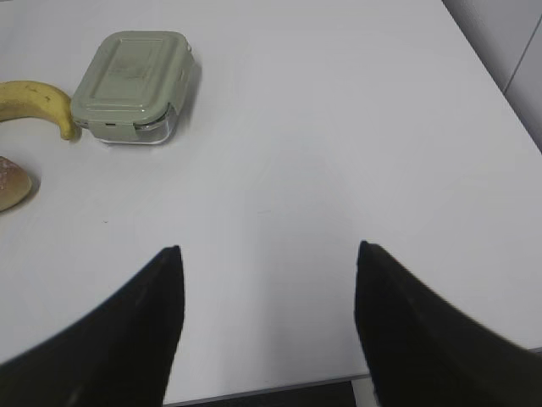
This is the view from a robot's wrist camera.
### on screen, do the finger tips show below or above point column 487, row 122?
below

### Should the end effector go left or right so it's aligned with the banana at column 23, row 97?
left

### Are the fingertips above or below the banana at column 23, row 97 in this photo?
below

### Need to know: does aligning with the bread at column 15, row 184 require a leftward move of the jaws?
yes

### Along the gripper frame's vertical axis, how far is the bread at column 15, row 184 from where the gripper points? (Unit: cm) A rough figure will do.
8 cm down

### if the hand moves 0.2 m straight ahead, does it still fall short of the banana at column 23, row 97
yes

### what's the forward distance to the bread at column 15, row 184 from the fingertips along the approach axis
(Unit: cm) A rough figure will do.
26 cm

